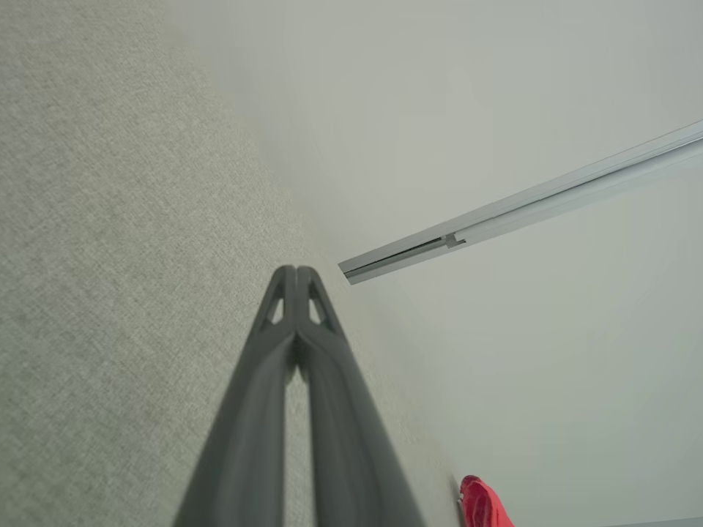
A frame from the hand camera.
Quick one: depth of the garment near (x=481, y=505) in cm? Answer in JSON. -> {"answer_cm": 50.9}
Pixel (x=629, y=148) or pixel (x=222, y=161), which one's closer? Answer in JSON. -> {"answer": "pixel (x=222, y=161)"}
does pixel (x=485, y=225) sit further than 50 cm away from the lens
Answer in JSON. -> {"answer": true}
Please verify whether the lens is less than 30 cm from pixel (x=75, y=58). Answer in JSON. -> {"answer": true}
